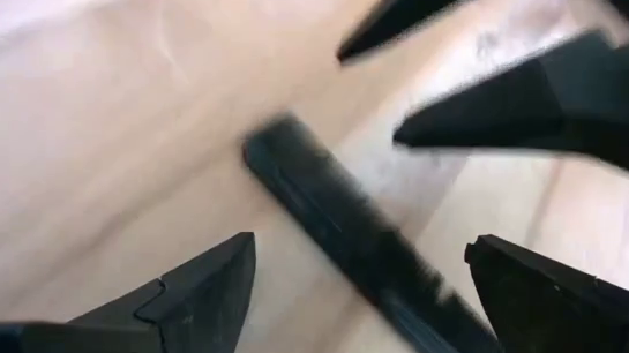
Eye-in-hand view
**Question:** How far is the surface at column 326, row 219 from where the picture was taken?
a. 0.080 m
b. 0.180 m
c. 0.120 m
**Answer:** c.

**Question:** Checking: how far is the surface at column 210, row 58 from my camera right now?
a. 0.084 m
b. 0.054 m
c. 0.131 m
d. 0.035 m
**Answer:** c.

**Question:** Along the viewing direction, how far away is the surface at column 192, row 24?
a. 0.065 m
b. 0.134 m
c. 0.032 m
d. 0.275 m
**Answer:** b.

